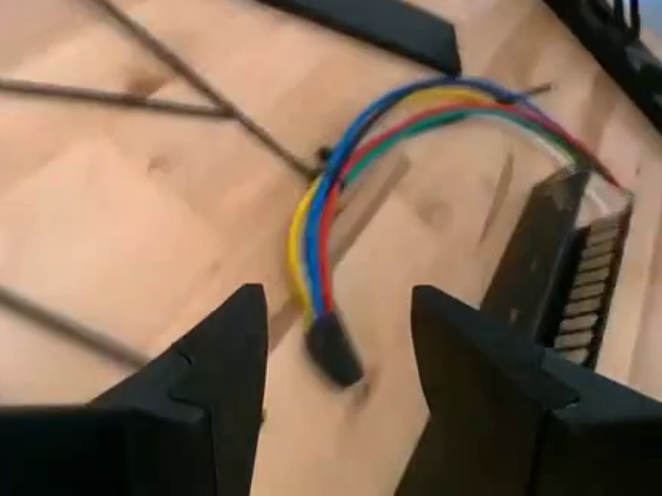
Not the length, the width: how wide is the black connector at (327, 340)? 0.7 inches
Could you tell me how long the black connector at (327, 340) is in the real world? 1.4 inches
How far from the camera would you say the black connector at (327, 340) is? 9.7 inches
